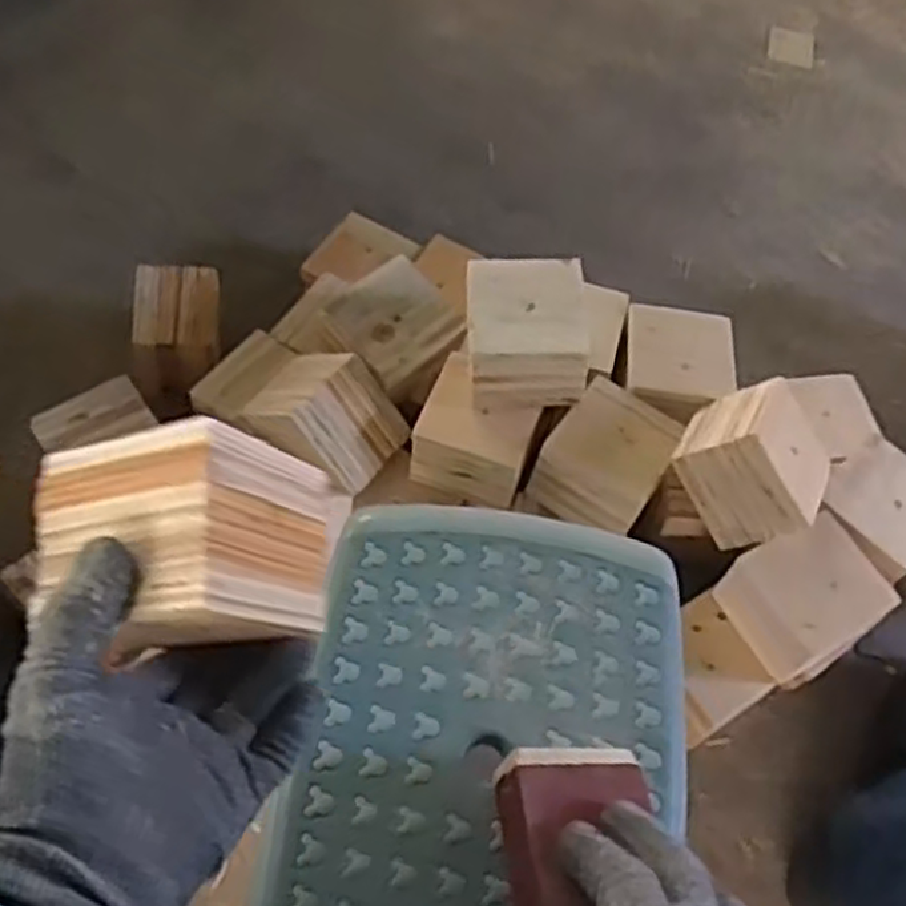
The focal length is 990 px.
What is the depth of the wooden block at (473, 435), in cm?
85.7
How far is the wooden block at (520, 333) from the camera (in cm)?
82.8
